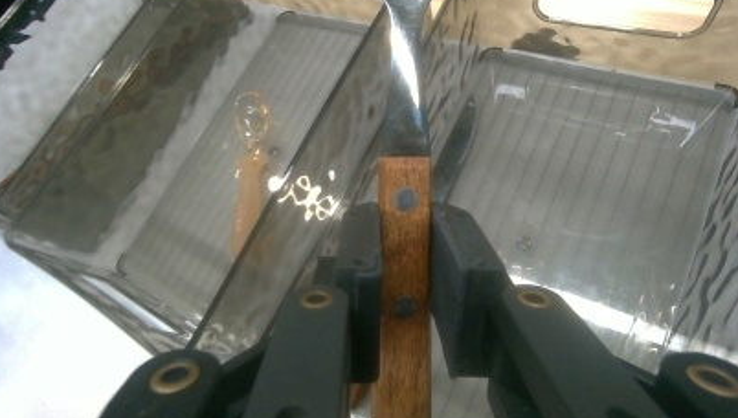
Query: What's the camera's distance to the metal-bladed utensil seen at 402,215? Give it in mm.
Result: 86 millimeters.
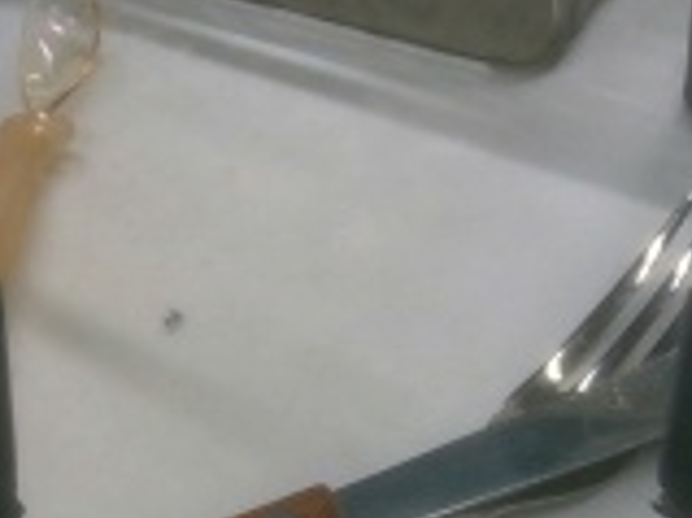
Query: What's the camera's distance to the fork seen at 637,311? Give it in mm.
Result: 187 millimeters.
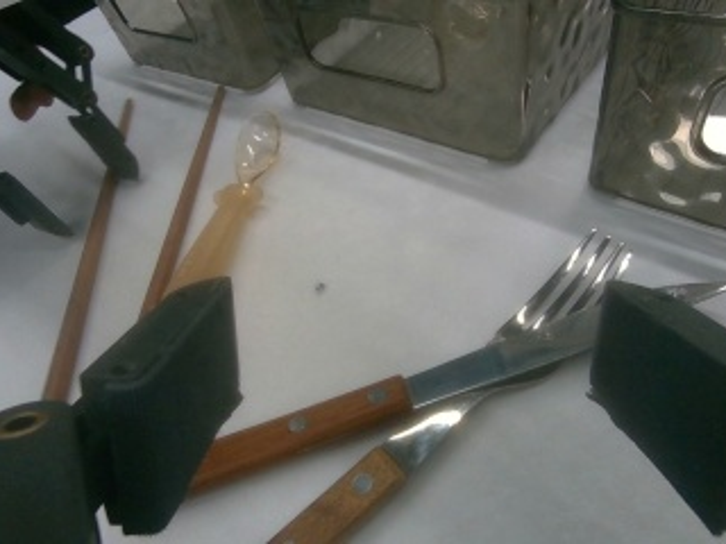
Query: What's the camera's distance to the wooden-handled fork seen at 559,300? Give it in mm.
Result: 176 millimeters.
